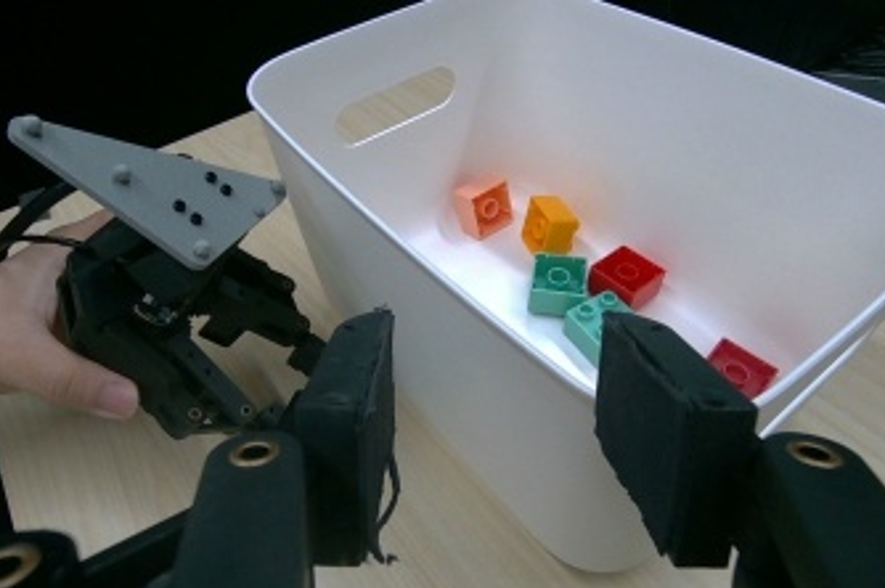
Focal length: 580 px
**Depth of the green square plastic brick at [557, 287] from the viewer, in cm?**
33.4 cm

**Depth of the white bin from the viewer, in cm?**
26.3 cm

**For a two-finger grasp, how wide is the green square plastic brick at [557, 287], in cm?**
3.1 cm

